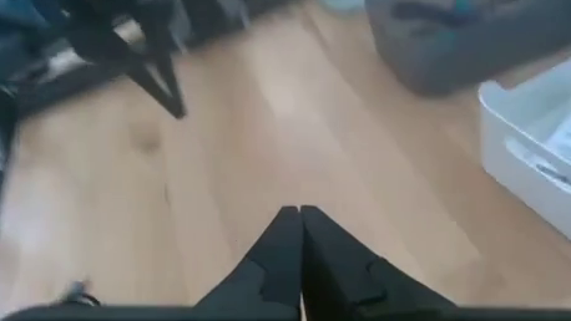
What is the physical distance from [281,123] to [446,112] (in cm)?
17.5

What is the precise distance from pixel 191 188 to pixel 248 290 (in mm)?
386

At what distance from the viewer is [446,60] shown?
0.401 m

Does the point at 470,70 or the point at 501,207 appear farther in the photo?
the point at 470,70

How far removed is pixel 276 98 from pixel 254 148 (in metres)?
0.083

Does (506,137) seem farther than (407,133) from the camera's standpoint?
No

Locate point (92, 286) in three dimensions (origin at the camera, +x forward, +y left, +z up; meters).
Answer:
(0.380, 0.189, -0.124)

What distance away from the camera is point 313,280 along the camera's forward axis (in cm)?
8.4

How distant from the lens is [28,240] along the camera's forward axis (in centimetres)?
44.3

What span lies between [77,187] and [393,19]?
41.5 centimetres

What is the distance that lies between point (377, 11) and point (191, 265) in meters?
0.331

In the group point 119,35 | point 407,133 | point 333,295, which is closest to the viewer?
point 333,295

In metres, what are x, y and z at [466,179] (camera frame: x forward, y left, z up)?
(0.363, -0.157, -0.017)

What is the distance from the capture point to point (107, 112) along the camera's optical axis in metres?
0.577

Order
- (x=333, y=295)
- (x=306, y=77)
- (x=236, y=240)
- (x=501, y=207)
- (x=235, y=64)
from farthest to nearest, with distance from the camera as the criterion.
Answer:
1. (x=235, y=64)
2. (x=306, y=77)
3. (x=236, y=240)
4. (x=501, y=207)
5. (x=333, y=295)

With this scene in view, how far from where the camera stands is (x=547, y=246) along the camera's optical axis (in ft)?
1.017

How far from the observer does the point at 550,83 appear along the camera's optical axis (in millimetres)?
352

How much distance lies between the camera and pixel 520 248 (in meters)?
0.314

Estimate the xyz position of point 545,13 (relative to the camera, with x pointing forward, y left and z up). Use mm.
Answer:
(398, -244, 139)

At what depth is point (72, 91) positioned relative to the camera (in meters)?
0.637

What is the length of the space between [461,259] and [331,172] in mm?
141

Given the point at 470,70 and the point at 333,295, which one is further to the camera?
the point at 470,70

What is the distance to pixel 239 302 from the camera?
60mm
